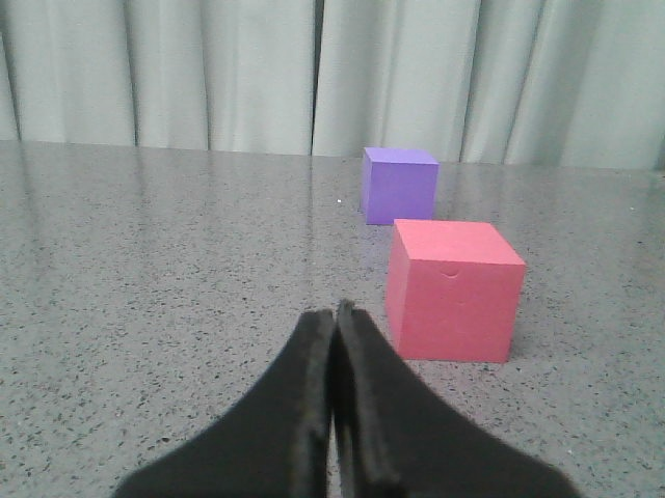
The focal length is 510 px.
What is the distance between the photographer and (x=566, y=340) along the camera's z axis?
0.303m

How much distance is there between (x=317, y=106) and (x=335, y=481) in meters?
0.556

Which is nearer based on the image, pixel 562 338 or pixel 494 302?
pixel 494 302

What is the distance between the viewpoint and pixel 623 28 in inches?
26.55

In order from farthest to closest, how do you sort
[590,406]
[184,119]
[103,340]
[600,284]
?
[184,119]
[600,284]
[103,340]
[590,406]

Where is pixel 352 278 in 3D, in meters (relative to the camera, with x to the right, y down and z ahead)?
(0.014, 0.038, 0.365)

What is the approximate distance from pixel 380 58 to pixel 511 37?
0.560ft

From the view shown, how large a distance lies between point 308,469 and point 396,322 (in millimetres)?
226

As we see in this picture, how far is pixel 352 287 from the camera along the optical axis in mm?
351

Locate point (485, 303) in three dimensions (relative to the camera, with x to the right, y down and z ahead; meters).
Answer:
(0.078, 0.040, 0.263)

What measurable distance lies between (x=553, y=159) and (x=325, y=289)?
531 mm

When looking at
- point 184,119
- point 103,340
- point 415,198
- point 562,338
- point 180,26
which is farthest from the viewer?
point 184,119

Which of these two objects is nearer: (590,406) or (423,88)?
(590,406)

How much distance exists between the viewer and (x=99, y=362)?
0.260 metres

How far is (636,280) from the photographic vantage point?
388 millimetres

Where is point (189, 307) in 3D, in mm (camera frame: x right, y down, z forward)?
(-88, 50, 314)

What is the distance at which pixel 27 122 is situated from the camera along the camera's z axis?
69.6cm

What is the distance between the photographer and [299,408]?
0.076 metres

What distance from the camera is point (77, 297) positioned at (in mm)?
319

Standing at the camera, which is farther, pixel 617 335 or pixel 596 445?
pixel 617 335

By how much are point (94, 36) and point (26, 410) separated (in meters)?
0.557

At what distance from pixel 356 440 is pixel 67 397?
0.205 meters

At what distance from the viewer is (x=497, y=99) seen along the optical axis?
698mm
